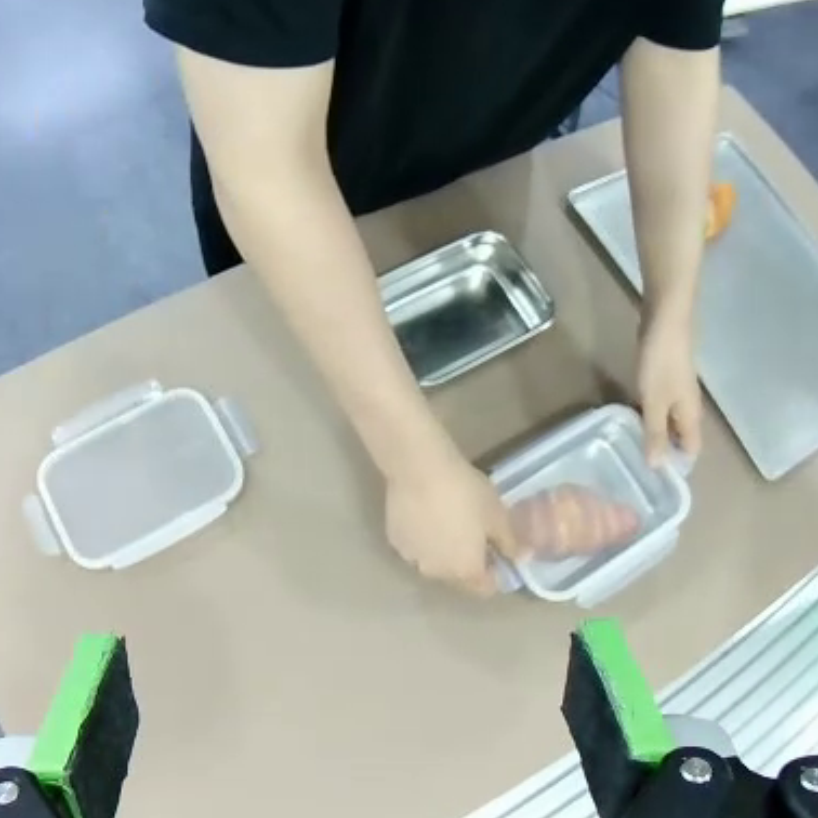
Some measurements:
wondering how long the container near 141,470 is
24 cm
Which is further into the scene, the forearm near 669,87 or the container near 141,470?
the container
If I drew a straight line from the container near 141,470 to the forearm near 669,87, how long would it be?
62 cm
